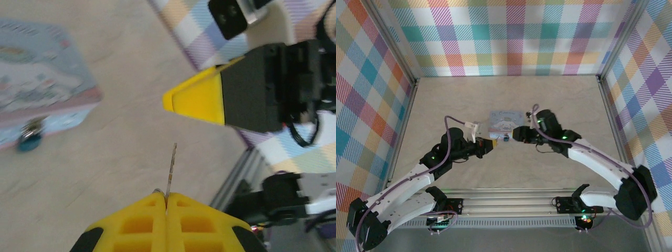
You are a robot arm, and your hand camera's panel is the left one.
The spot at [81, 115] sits 28.3 cm from the camera.
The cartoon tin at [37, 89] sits 22.5 cm from the camera.
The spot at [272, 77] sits 14.8 cm from the camera.
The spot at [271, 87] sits 14.7 cm from the camera.
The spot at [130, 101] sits 42.5 cm from the camera.
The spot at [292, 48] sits 14.7 cm from the camera.
